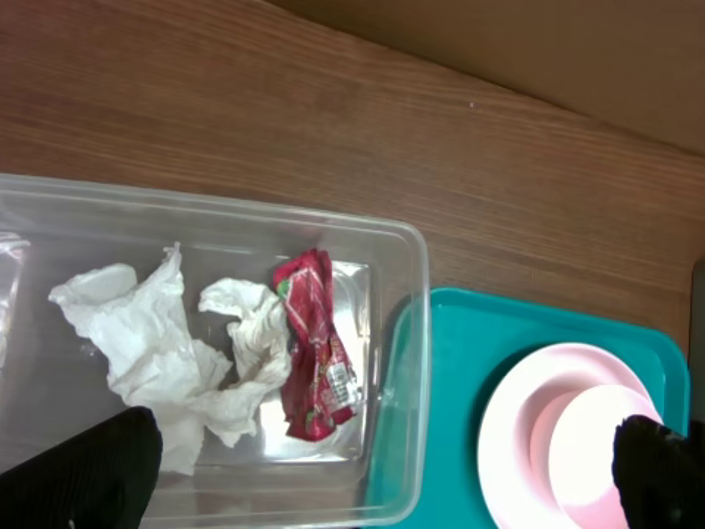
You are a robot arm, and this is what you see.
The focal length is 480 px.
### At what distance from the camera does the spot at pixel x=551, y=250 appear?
17.8 in.

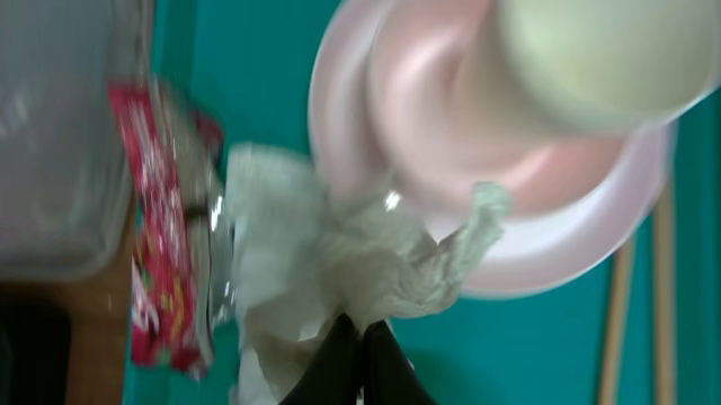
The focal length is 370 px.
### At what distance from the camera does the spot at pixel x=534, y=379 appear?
7.8 in.

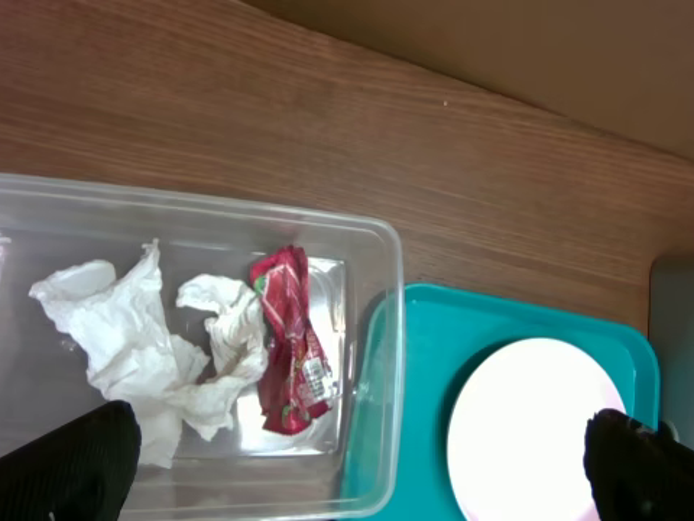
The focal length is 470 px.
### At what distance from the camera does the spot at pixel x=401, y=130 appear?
17.6 in.

